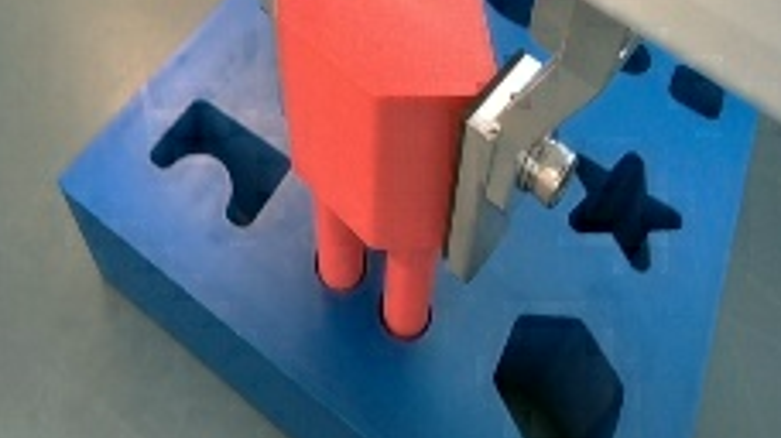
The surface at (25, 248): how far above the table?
Its height is 0 mm.
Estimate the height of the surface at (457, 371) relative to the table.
It's 49 mm up.
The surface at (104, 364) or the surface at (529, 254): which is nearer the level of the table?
It's the surface at (104, 364).
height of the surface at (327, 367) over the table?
Its height is 49 mm.
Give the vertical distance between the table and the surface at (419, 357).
It's 49 mm up.
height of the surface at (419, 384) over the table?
Its height is 49 mm.
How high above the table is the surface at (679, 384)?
Its height is 49 mm.
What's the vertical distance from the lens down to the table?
The camera is at 208 mm.
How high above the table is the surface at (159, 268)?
It's 49 mm up.
